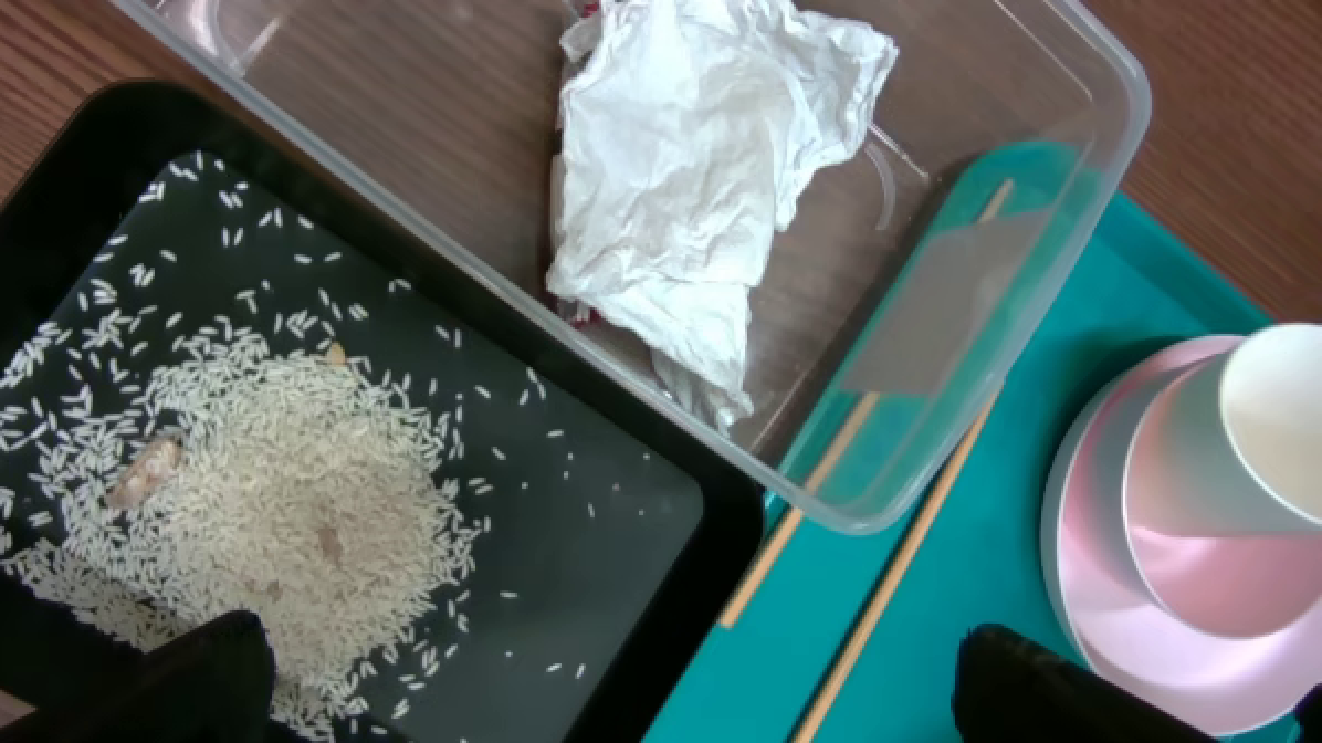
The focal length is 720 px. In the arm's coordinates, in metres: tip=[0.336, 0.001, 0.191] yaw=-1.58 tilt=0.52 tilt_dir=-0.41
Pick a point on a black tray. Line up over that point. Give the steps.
Black tray: at (7, 637)
Going straight down, the gripper lands at: (510, 491)
Gap right in the image ≈ -0.169 m
Gap up in the image ≈ -0.048 m
Image right, in the arm's axes = (cos(yaw), sin(yaw)) = (cos(-1.58), sin(-1.58)) = (-0.009, -1.000)
Image up, in the arm's axes = (-sin(yaw), cos(yaw)) = (1.000, -0.009)
Move = gap right × image right + gap up × image up = -0.169 × (-0.009, -1.000) + (-0.048) × (1.000, -0.009) = (-0.046, 0.169) m
Goal = tip + move = (0.336, 0.001) + (-0.046, 0.169) = (0.290, 0.170) m
Length of the move = √((-0.046)² + 0.169²) = 0.175 m
Lined up before the move (within 0.02 m)? 0.175 ≥ 0.02, so no
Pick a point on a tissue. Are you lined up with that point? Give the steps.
Tissue: at (726, 87)
Going straight down, the gripper lands at: (510, 491)
Gap right in the image ≈ 0.072 m
Gap up in the image ≈ 0.149 m
Image right, in the arm's axes = (cos(yaw), sin(yaw)) = (cos(-1.58), sin(-1.58)) = (-0.009, -1.000)
Image up, in the arm's axes = (-sin(yaw), cos(yaw)) = (1.000, -0.009)
Move = gap right × image right + gap up × image up = 0.072 × (-0.009, -1.000) + 0.149 × (1.000, -0.009) = (0.148, -0.073) m
Goal = tip + move = (0.336, 0.001) + (0.148, -0.073) = (0.484, -0.072) m
Length of the move = √(0.148² + (-0.073)²) = 0.165 m
Lined up (within 0.02 m)? 0.165 ≥ 0.02, so no
